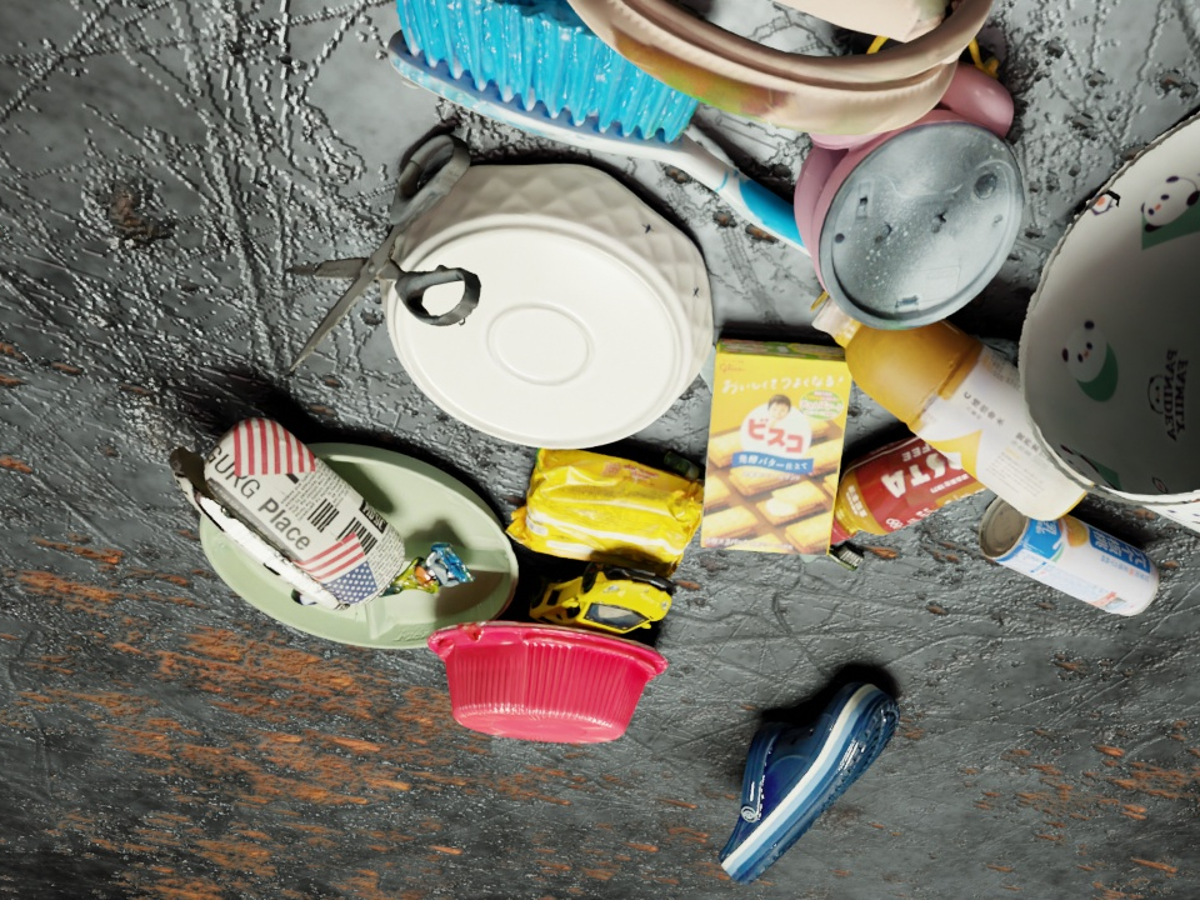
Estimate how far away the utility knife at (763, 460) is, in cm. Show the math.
Edges: (784, 343), (767, 552)
Actual size across the line of sight: about 14.6 cm
Size in pixels = sqrt((784 - 767)^2 + (552 - 343)^2) = 210 px
Focal length: about 1150 px
Distance = focal length * actual size / size in pixels = 1150 * 14.6 / 210 = 80.0 cm
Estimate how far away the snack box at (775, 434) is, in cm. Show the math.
Edges: (783, 342), (766, 553)
Actual size across the line of sight: about 13.8 cm
Size in pixels = sqrt((783 - 766)^2 + (553 - 342)^2) = 212 px
Distance = focal length * actual size / size in pixels = 1150 * 13.8 / 212 = 74.9 cm
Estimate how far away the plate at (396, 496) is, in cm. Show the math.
Edges: (200, 518), (513, 596)
Actual size across the line of sight: about 24.3 cm
Size in pixels = sqrt((513 - 200)^2 + (596 - 518)^2) = 323 px
Distance = focal length * actual size / size in pixels = 1150 * 24.3 / 323 = 86.5 cm
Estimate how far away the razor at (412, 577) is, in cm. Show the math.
Edges: (298, 603), (457, 554)
Actual size across the line of sight: about 12.3 cm
Size in pixels = sqrt((457 - 298)^2 + (603 - 554)^2) = 166 px
Distance = focal length * actual size / size in pixels = 1150 * 12.3 / 166 = 85.2 cm
